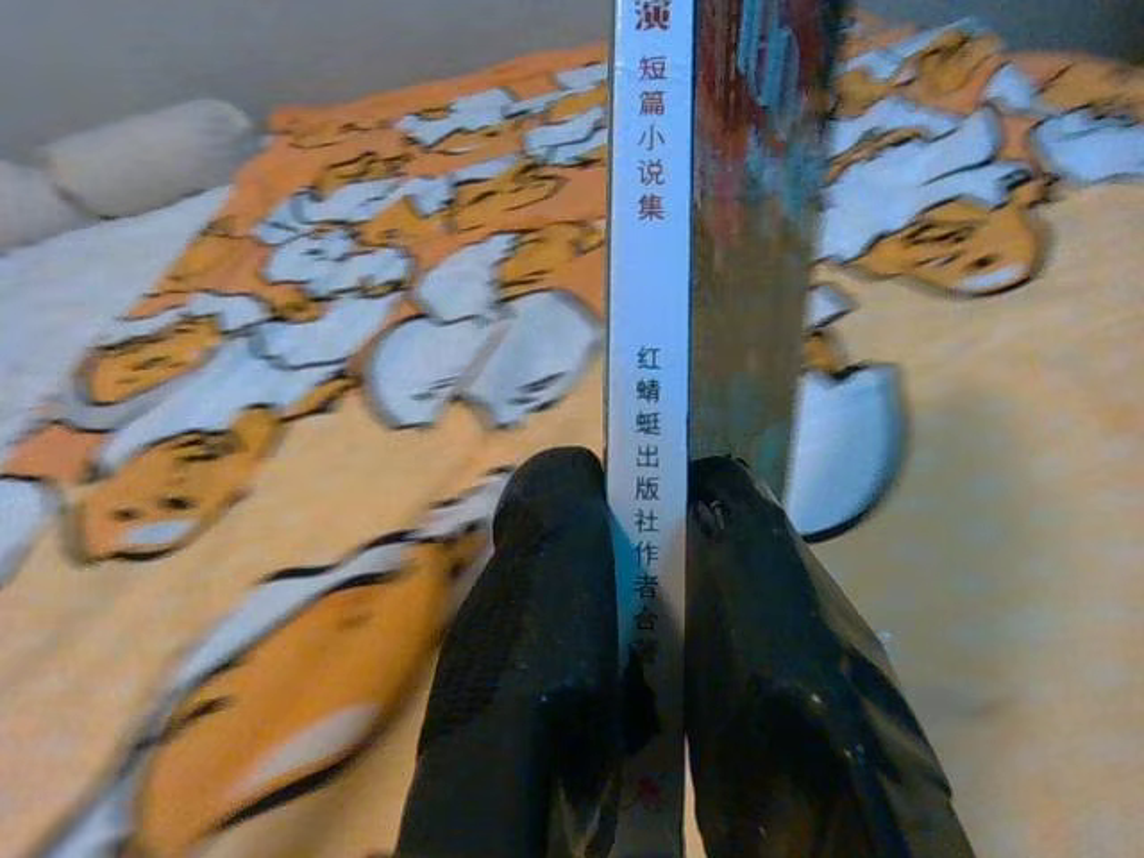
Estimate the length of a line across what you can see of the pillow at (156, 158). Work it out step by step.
Real span ~ 27.1 cm
Edge pixels: (59, 186), (253, 131)
Span in pixels = sqrt((253 - 59)**2 + (186 - 131)**2) = 202 px
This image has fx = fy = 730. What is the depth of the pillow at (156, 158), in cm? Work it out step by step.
Distance = focal length * real span / span in pixels = 730 * 27.1 / 202 = 97.9 cm
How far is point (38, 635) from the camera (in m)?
0.363
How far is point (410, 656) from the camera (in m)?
0.288
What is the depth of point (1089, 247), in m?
0.431
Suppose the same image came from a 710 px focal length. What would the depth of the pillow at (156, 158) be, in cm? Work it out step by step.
Distance = focal length * real span / span in pixels = 710 * 27.1 / 202 = 95.3 cm
